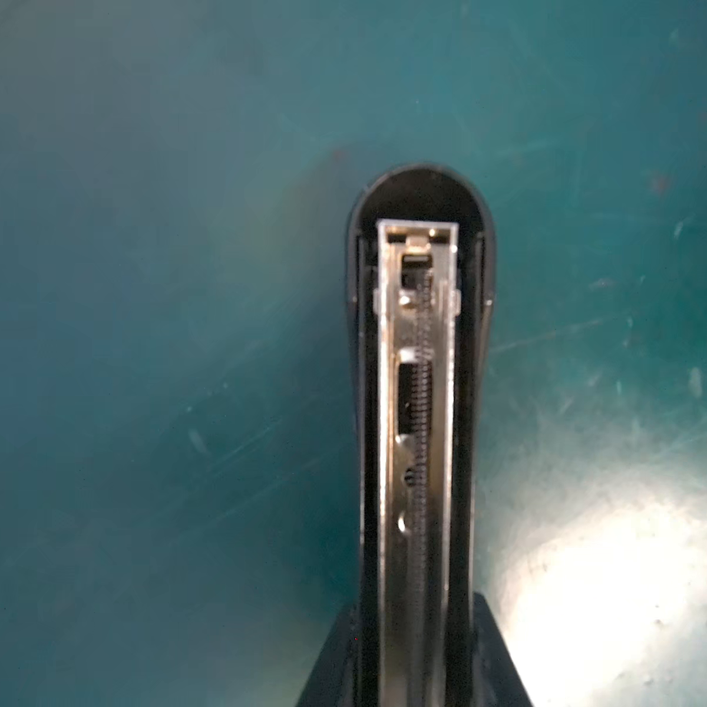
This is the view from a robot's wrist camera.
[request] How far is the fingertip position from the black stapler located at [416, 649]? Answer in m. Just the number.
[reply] 0.016
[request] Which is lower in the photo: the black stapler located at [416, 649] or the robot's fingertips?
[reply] the black stapler located at [416, 649]
